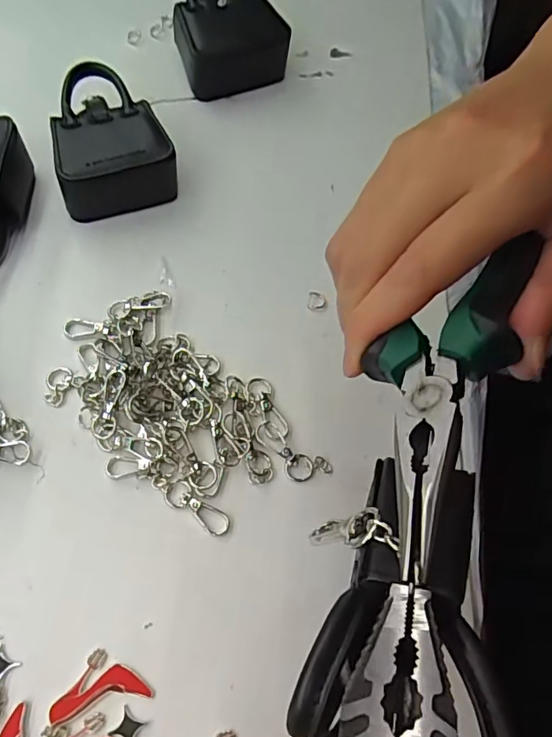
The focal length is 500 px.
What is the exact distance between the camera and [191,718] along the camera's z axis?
206 millimetres

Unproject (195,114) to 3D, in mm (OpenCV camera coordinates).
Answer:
(-65, -190, 418)

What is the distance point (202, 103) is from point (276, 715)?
42.1cm

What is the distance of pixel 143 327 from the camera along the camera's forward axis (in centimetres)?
31.0

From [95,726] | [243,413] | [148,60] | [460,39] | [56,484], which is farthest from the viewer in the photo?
[460,39]

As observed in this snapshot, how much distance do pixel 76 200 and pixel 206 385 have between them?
153 millimetres

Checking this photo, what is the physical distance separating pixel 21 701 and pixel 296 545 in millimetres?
151

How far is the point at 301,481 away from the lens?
0.273 metres

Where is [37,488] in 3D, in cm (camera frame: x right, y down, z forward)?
(-12.9, 6.5, 25.0)

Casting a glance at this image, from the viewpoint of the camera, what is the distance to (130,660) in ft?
0.705

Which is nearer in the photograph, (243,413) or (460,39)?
(243,413)

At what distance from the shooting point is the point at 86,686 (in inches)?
8.04

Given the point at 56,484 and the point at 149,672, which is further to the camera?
the point at 56,484

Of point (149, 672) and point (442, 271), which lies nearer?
point (442, 271)

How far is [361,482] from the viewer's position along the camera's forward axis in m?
0.275

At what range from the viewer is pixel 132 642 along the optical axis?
21.9cm

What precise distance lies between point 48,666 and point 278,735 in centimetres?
11.3

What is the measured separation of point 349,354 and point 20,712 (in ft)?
0.704

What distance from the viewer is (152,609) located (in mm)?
227

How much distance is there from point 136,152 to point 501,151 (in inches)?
9.17

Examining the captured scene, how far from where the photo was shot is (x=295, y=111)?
17.49 inches

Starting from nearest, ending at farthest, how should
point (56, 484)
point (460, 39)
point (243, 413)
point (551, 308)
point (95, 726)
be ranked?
point (551, 308) → point (95, 726) → point (56, 484) → point (243, 413) → point (460, 39)

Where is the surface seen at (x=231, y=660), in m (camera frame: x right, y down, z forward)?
(-0.021, 0.141, 0.221)
